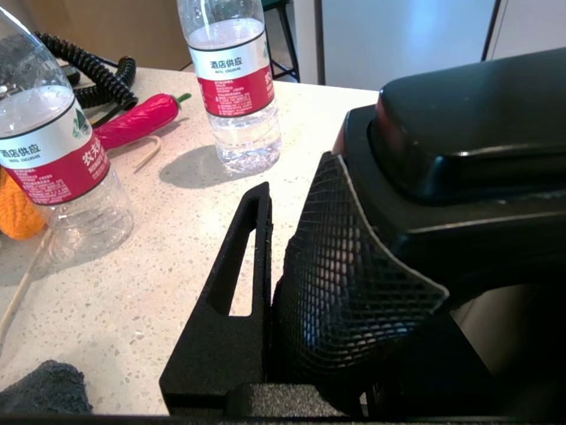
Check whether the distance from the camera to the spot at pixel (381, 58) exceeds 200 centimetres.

no

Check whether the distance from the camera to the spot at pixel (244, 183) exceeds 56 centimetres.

no

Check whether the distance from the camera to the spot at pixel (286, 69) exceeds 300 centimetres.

no

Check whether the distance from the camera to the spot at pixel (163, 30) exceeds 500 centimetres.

no

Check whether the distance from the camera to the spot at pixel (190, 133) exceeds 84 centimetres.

no

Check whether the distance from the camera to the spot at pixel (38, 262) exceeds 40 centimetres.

no

